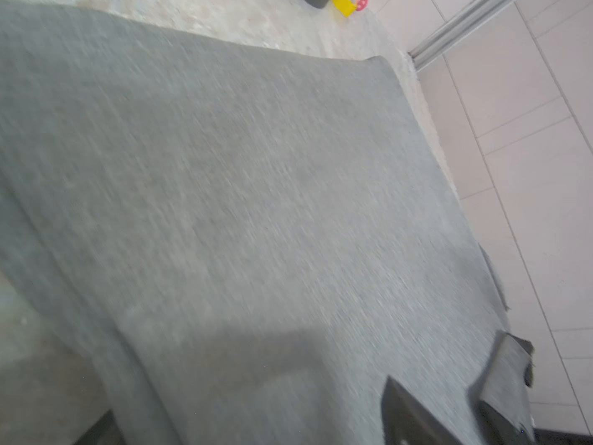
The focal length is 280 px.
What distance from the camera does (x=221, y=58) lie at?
154 millimetres

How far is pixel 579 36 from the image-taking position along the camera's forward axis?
495mm

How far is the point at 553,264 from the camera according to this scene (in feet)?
1.585

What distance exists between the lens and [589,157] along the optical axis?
1.547ft

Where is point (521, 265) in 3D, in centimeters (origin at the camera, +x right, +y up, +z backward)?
(37.5, -6.8, -50.9)

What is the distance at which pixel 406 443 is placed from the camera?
7.8cm

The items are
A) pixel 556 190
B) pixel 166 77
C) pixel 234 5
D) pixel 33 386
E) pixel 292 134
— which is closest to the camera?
pixel 33 386

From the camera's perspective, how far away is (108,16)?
11.6 cm

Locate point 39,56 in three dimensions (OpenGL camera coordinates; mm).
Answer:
(-87, 52, -87)

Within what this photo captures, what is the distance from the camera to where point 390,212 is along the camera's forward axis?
0.685 ft

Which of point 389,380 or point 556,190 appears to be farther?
point 556,190

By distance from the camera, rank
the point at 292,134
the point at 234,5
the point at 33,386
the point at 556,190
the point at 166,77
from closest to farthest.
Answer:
1. the point at 33,386
2. the point at 166,77
3. the point at 292,134
4. the point at 234,5
5. the point at 556,190

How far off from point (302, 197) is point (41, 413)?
12.3 cm

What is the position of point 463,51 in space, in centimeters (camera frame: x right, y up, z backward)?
(33.5, 32.3, -60.6)

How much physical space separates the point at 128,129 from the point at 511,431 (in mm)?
263

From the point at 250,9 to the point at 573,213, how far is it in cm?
54.5

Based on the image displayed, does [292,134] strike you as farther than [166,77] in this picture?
Yes

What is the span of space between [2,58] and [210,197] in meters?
0.074

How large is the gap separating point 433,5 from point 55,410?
2.395ft

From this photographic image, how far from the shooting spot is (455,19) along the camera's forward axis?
589 mm

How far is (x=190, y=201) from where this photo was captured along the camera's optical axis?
0.326ft

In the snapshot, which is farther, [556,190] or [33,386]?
[556,190]

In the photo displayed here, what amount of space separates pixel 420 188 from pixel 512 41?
486 mm
